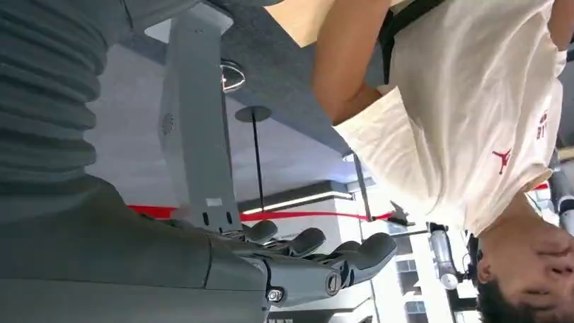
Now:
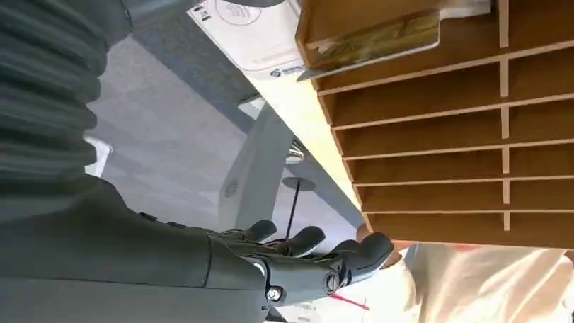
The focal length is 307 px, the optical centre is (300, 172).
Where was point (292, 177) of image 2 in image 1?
[244, 108]
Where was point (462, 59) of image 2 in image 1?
out of view
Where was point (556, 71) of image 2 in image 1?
out of view
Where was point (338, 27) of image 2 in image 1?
out of view
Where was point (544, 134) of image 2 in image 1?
out of view
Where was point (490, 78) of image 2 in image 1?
out of view
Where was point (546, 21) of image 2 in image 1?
out of view
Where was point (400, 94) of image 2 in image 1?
out of view
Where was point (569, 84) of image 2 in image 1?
out of view
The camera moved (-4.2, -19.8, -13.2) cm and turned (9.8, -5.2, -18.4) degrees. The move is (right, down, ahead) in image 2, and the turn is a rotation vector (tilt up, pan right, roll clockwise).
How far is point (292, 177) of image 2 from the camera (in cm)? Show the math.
Match in image 1: (244, 108)
Lens distortion: small
Corrected for the turn = (244, 108) rotated by (-9.8, 5.2, 18.4) degrees = (287, 151)
Shift in y = 151 − 177 = -26 px
Pixels from centre = 151 − 172 = -21 px
Depth = (focal length × move down − pixels from centre × move ahead) ÷ shift = (307 × (-19.8) − (-21) × (-13.2)) ÷ (-26) = (-6078.6 − 277.2) ÷ (-26) = -6355.8 ÷ (-26) = 244.5 cm
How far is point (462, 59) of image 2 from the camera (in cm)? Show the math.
Match in image 1: out of view, so can't triangulate
Depth ≈ 14.9 cm
